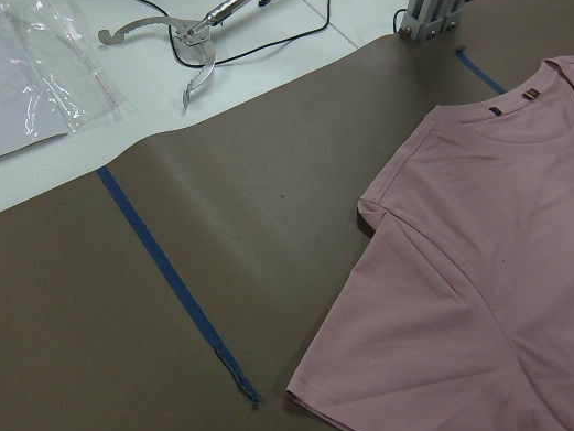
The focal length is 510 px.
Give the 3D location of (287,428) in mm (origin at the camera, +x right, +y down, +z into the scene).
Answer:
(0, 147, 348)

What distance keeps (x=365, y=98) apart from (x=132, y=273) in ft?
0.96

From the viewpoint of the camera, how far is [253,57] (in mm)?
715

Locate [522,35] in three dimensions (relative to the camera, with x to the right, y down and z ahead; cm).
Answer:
(27.5, -21.0, 61.1)

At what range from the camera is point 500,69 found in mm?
574

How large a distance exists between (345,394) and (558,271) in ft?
0.70

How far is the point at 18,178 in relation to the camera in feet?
1.87

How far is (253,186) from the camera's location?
1.511ft

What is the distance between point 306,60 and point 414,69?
203 mm

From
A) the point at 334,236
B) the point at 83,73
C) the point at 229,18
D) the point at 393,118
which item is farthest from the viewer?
the point at 229,18

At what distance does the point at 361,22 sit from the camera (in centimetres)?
77.8

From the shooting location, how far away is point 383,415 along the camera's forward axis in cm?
35.6

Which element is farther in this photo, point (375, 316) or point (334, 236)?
point (334, 236)

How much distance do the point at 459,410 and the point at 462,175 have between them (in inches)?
8.60

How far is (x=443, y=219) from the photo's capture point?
0.45 metres

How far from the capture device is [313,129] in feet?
1.65

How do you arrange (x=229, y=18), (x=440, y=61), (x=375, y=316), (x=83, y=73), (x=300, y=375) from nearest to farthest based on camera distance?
1. (x=300, y=375)
2. (x=375, y=316)
3. (x=440, y=61)
4. (x=83, y=73)
5. (x=229, y=18)

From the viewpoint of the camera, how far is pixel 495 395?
0.37m

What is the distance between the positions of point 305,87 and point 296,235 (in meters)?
0.18

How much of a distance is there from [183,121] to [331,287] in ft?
1.08

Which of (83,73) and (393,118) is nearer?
(393,118)

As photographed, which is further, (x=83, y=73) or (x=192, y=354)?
(x=83, y=73)

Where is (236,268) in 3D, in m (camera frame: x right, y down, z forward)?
(-0.041, 0.043, 0.413)
